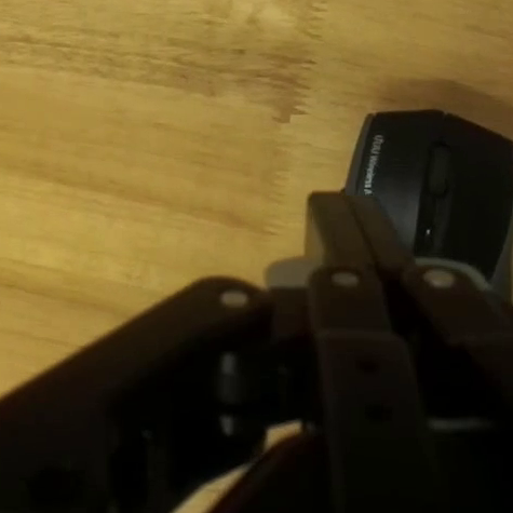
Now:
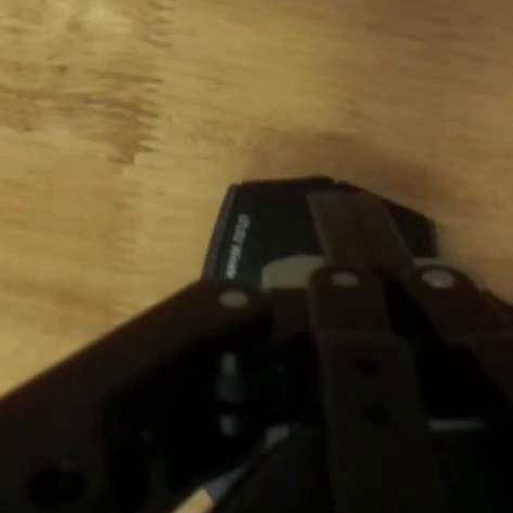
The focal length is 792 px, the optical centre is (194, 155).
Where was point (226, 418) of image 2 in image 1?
on the gripper
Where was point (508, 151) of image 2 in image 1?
out of view
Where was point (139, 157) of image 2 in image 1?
[294, 117]
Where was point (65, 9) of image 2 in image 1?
[246, 8]
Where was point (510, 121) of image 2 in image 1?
out of view
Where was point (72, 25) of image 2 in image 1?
[251, 20]
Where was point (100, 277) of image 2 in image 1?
[259, 204]
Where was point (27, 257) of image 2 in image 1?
[205, 188]
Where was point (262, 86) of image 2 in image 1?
[388, 68]
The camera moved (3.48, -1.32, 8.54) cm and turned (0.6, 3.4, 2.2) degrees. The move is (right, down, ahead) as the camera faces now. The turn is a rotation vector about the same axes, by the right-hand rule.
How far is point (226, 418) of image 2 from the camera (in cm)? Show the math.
Match in image 1: it moves with the camera, so can't triangulate
Depth by eye ~ 12.3 cm
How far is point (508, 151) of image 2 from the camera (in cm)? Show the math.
Match in image 1: out of view, so can't triangulate
Depth by eye ~ 20.7 cm
